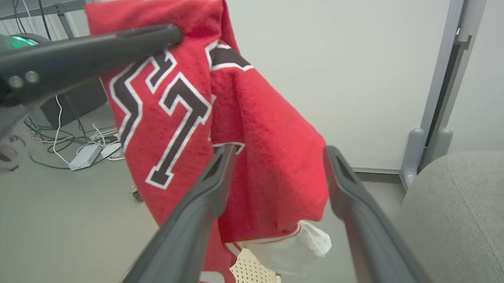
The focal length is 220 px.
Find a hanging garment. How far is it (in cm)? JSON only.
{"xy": [268, 159], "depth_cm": 11.9}
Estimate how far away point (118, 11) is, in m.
0.109
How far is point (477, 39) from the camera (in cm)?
51.3
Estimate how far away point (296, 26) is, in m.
0.580
